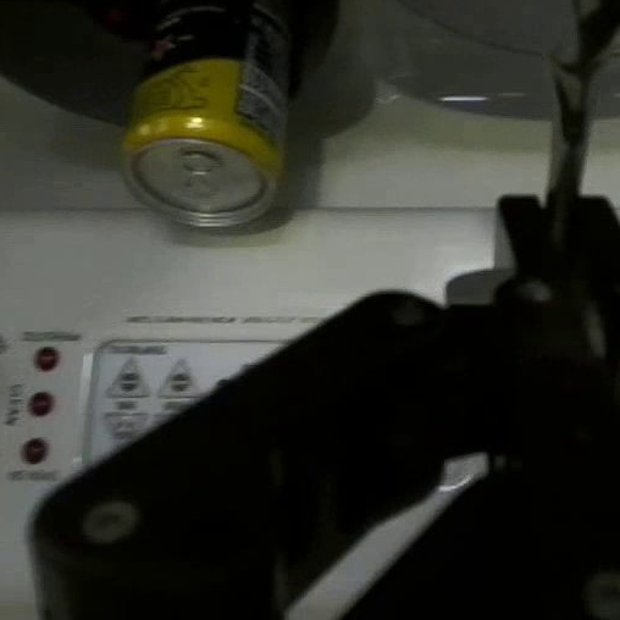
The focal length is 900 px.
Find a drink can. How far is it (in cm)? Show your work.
Position in the image: (209, 97)
Opposite edges: (143, 72), (288, 81)
Size in pixels = sqrt((288 - 143)^2 + (81 - 72)^2) = 145 px
Physical size ≈ 5.3 cm
Distance = focal length * physical size / size in pixels = 900 * 5.3 / 145 = 32.9 cm
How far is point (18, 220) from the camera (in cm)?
39.4
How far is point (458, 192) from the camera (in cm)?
44.7
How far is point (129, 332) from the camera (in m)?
0.37
